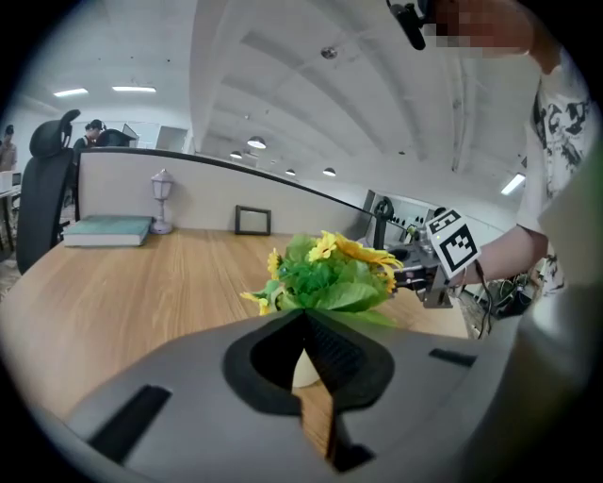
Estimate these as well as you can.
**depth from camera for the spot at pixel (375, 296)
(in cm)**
Close to 12.1 cm.

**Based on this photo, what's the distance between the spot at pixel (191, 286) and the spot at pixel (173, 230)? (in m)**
Estimated: 0.306 m.

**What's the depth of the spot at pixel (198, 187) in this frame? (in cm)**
It's roughly 40.6 cm from the lens.

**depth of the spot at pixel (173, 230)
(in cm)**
Estimated at 37.5 cm.

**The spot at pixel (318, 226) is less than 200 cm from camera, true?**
Yes

